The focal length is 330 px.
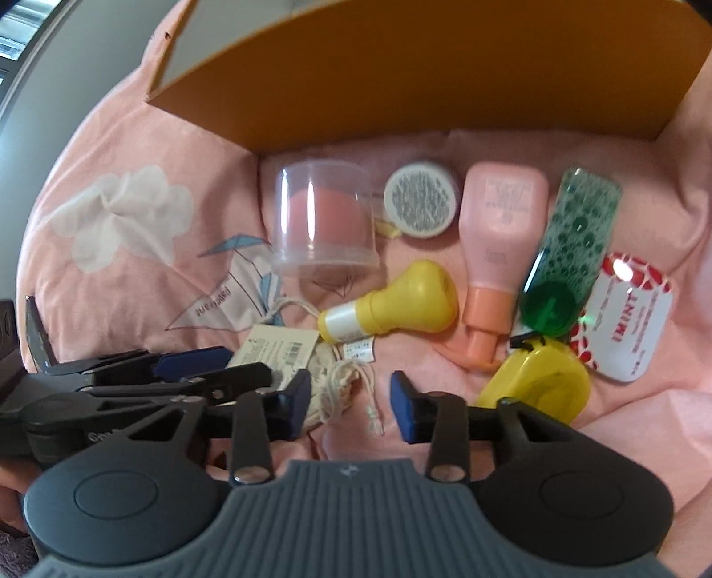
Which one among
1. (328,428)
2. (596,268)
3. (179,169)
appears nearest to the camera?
(596,268)

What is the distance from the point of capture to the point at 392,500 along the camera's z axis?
0.048m

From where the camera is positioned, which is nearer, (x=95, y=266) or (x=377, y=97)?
(x=377, y=97)

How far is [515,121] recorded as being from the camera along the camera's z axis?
154 mm

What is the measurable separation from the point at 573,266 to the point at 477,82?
0.097 metres

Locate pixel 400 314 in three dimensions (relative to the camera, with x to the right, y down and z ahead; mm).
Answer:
(26, 7, 173)

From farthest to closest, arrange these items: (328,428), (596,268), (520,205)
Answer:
(328,428) → (520,205) → (596,268)

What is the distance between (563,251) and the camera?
4.93 inches

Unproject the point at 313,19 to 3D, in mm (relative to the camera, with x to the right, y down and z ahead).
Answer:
(-14, -111, 96)

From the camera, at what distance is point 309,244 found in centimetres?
17.9

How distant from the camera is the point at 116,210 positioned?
0.746 feet

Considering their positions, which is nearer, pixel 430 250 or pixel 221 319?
pixel 430 250

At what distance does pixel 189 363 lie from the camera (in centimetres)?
20.5

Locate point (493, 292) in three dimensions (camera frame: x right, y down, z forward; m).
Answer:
(0.068, -0.004, 0.150)

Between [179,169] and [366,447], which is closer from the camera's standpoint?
[366,447]

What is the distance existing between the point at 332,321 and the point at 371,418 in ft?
0.206

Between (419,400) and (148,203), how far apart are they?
0.813 feet

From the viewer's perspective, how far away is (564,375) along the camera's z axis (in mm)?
122

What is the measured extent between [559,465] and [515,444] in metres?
0.012

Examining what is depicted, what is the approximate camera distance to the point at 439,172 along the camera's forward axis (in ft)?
0.528

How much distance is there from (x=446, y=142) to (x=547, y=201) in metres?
0.078

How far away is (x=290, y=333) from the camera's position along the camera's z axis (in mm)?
222

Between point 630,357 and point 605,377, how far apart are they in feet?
0.063
